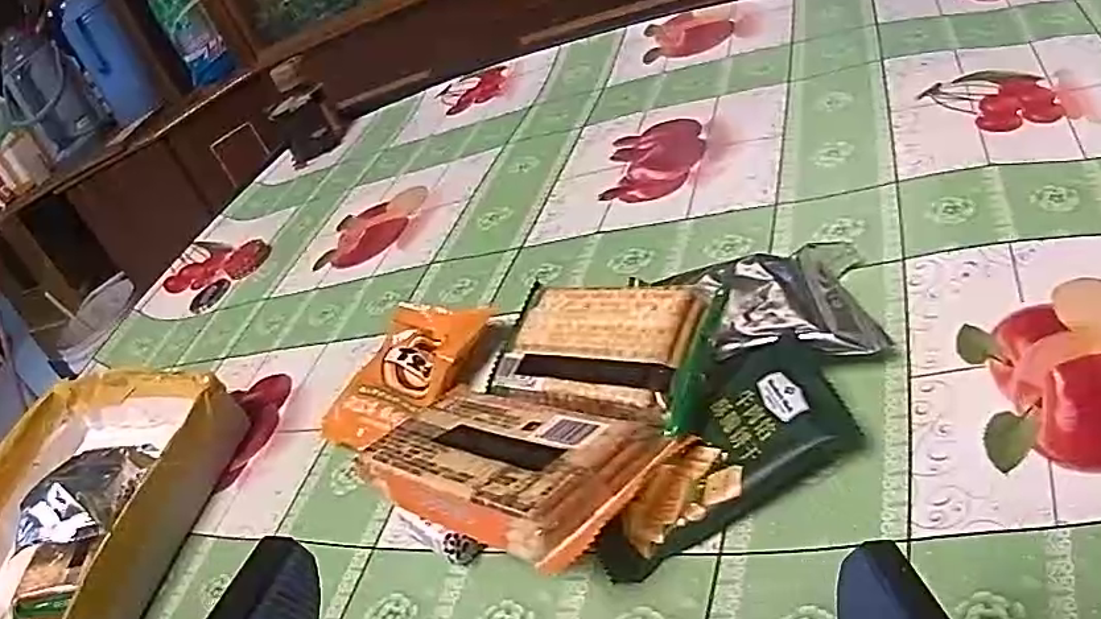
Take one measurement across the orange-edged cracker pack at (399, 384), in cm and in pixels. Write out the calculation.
Physical span ~ 8.0 cm
Edge pixels: (357, 449), (450, 309)
Apparent span = sqrt((450 - 357)**2 + (449 - 309)**2) = 168 px
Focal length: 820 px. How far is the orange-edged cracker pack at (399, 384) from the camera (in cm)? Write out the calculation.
Depth = focal length * physical span / apparent span = 820 * 8.0 / 168 = 39.0 cm
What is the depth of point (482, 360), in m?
0.373
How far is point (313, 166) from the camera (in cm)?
72.1
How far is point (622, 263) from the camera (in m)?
0.391
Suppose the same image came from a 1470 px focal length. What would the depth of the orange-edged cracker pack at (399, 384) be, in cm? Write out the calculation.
Depth = focal length * physical span / apparent span = 1470 * 8.0 / 168 = 70.0 cm
